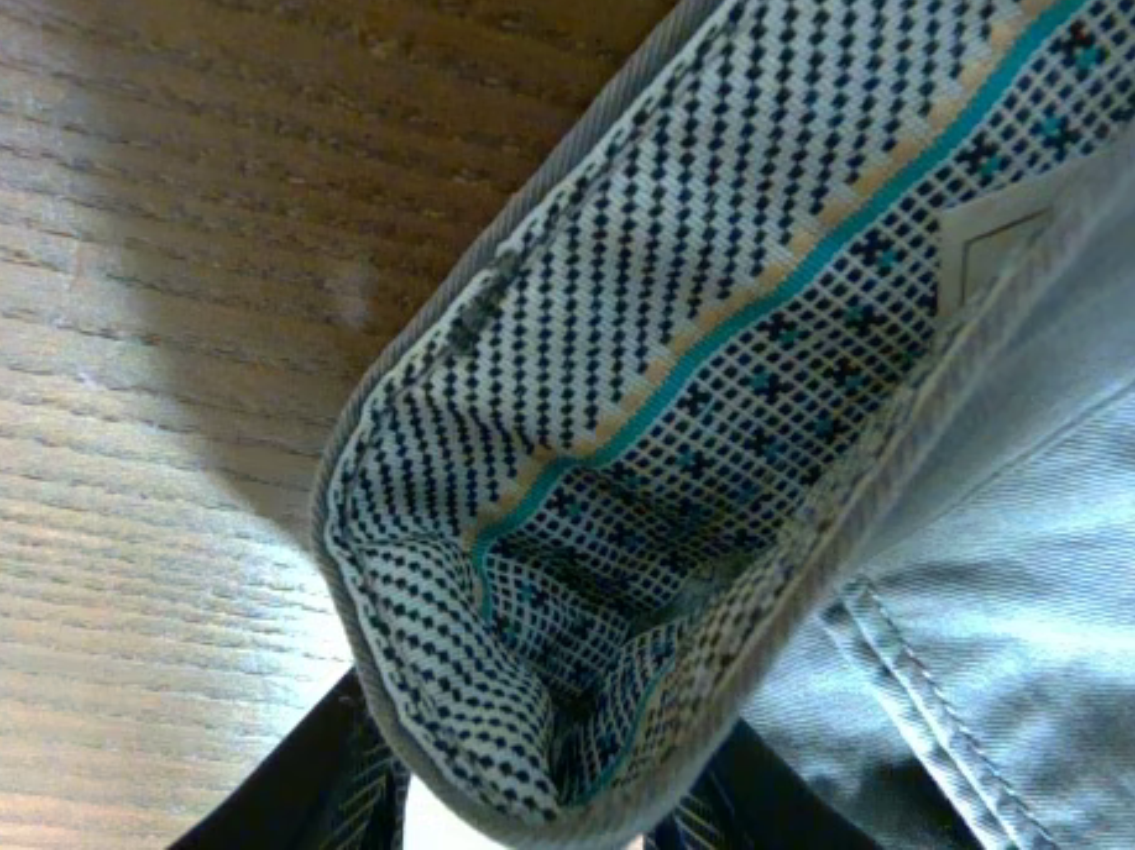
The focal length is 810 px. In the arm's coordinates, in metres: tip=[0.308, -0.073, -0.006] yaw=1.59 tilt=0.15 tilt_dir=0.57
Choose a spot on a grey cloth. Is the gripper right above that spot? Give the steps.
Grey cloth: at (1064, 618)
Where the gripper would land: (513, 682)
Offset right in the image ≈ 0.063 m
Offset up in the image ≈ 0.011 m
Image right, in the arm's axes = (cos(yaw), sin(yaw)) = (cos(1.59), sin(1.59)) = (-0.019, 1.000)
Image up, in the arm's axes = (-sin(yaw), cos(yaw)) = (-1.000, -0.019)
Move = offset right × image right + offset up × image up = 0.063 × (-0.019, 1.000) + 0.011 × (-1.000, -0.019) = (-0.012, 0.063) m
Goal = tip + move = (0.308, -0.073) + (-0.012, 0.063) = (0.296, -0.010) m
Distance to move = √((-0.012)² + 0.063²) = 0.064 m
Lined up (within 0.02 m)? 0.064 ≥ 0.02, so no
